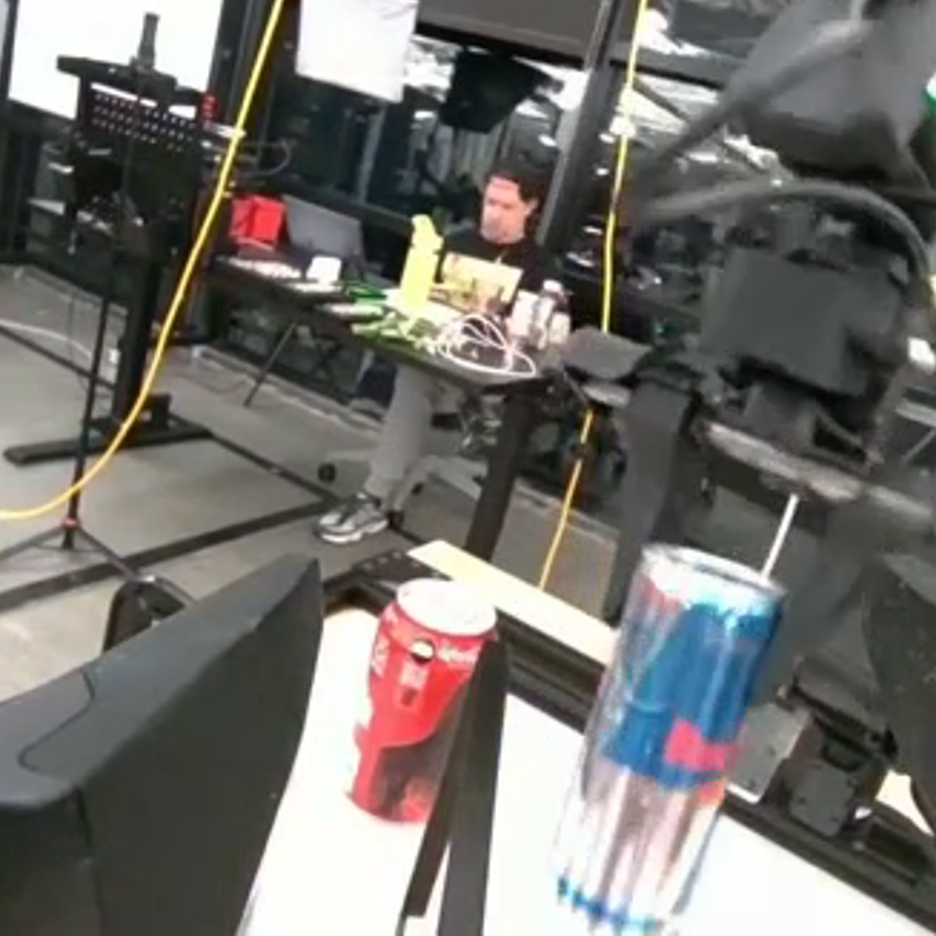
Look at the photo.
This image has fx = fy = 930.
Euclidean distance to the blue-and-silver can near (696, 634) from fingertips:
20.7 cm
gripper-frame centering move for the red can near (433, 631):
4.7 cm left, 20.2 cm down
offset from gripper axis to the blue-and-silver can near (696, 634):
5.3 cm right, 11.1 cm down
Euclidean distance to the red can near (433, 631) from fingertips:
37.4 cm
